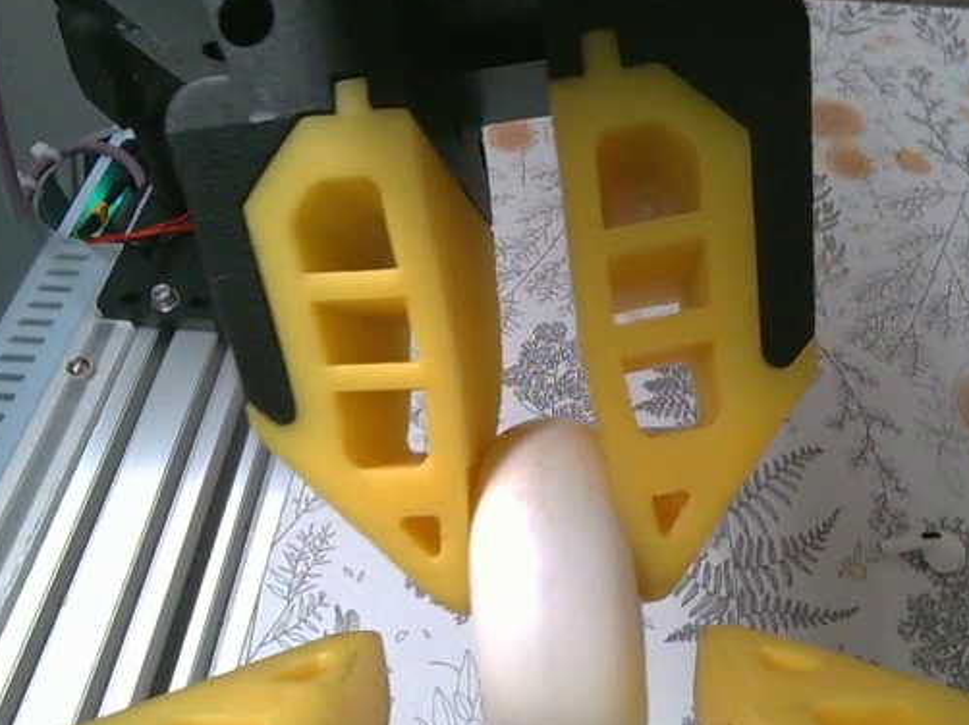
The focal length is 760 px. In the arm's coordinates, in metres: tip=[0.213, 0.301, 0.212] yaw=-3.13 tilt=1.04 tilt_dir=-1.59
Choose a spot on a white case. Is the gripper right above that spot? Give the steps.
White case: pixel (556, 590)
Where the gripper would land: (542, 664)
Gap right in the picture ≈ 0.000 m
Gap up in the picture ≈ 0.003 m
Picture right, in the arm's axes = (cos(yaw), sin(yaw)) = (cos(-3.13), sin(-3.13)) = (-1.000, -0.012)
Picture up, in the arm's axes = (-sin(yaw), cos(yaw)) = (0.012, -1.000)
Move = gap right * picture right + gap up * picture up = 0.000 * (-1.000, -0.012) + 0.003 * (0.012, -1.000) = (0.000, -0.003) m
Goal = tip + move = (0.213, 0.301) + (0.000, -0.003) = (0.213, 0.298) m
Distance to move = sqrt(0.000^2 + (-0.003)^2) = 0.003 m
Lined up (within 0.02 m)? 0.003 < 0.02, so yes
